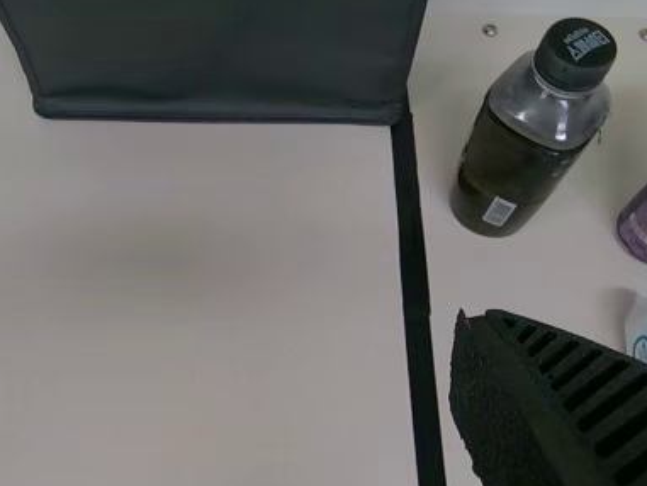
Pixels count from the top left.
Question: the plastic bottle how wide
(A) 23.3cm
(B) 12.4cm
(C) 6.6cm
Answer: (C)

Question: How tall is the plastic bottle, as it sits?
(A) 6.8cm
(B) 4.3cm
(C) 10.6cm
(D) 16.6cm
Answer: (D)

